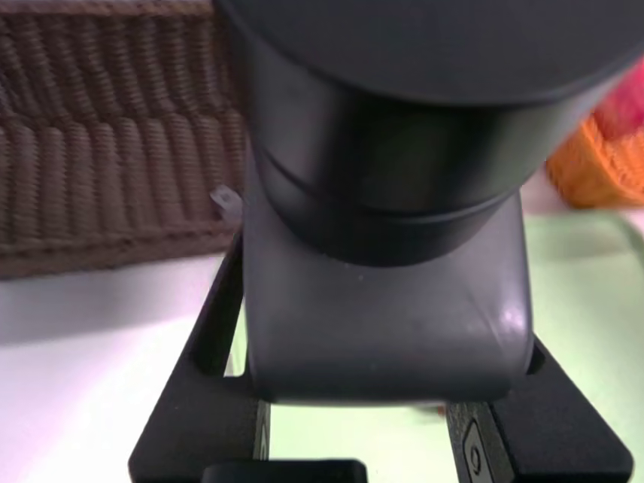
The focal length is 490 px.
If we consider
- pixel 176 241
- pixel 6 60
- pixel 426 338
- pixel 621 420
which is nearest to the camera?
pixel 426 338

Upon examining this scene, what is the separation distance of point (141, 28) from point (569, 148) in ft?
1.189

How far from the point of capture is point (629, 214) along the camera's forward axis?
481 mm

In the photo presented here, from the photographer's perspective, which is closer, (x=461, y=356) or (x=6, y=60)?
(x=461, y=356)

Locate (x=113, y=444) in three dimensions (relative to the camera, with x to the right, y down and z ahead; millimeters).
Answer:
(-137, 134, 313)

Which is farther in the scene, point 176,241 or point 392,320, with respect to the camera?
point 176,241

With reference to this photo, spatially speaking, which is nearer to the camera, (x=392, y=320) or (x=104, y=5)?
(x=392, y=320)

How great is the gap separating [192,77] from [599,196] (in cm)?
35.8

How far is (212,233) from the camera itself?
293mm

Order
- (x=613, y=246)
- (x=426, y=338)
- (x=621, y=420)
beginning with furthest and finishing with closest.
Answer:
(x=613, y=246), (x=621, y=420), (x=426, y=338)

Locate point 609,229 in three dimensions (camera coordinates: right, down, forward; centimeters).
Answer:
(27.0, -1.2, 46.3)

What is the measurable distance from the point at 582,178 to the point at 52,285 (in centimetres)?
43.9

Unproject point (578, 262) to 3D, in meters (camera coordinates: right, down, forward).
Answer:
(0.230, 0.019, 0.441)

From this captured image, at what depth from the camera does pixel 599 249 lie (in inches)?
17.75

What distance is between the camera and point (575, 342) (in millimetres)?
404

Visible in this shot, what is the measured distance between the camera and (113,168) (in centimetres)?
39.4

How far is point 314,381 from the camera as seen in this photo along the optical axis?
7.2 cm

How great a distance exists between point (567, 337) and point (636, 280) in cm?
10.0

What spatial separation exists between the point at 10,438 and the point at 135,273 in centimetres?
13.4

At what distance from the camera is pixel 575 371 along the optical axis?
39.2cm

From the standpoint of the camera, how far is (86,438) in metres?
0.311

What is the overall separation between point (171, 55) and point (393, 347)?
0.367m

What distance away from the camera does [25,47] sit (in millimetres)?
340
